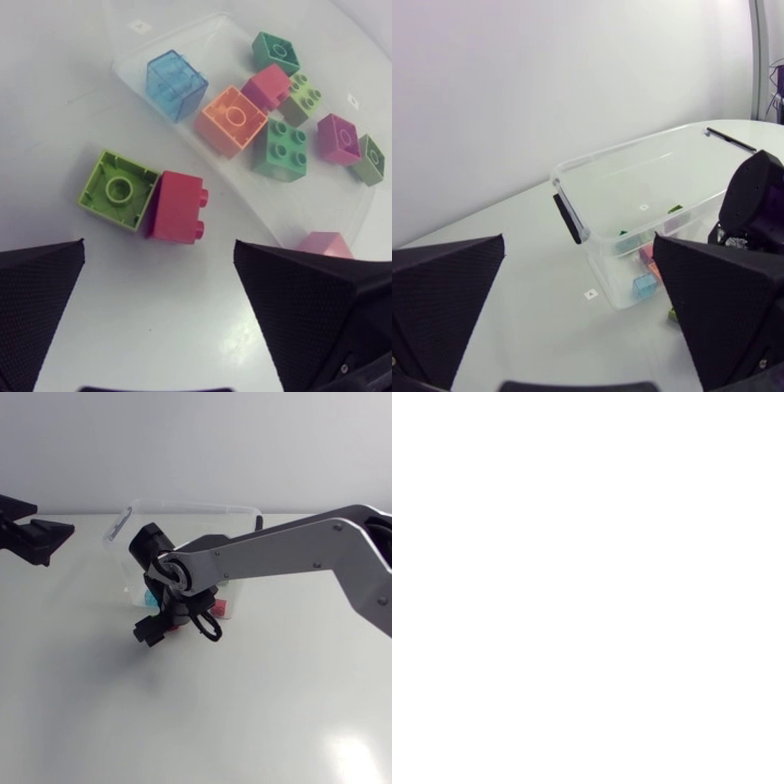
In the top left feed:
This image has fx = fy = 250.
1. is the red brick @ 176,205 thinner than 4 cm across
Yes
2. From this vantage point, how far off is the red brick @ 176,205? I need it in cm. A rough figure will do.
Around 11 cm
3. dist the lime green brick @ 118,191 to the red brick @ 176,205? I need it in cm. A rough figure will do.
Around 3 cm
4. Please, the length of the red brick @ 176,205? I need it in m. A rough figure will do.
Around 0.03 m
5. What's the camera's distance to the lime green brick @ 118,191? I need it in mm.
Around 124 mm
